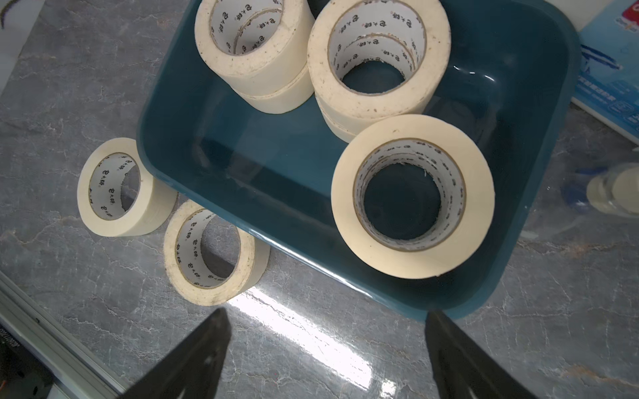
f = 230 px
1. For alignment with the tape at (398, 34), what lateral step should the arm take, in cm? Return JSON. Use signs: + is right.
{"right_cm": 6.8}
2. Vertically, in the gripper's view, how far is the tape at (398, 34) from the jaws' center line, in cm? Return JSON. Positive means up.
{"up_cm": 11.9}
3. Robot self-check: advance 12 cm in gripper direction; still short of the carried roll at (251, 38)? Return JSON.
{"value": true}
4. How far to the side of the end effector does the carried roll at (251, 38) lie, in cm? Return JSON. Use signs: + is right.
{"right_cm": -8.9}
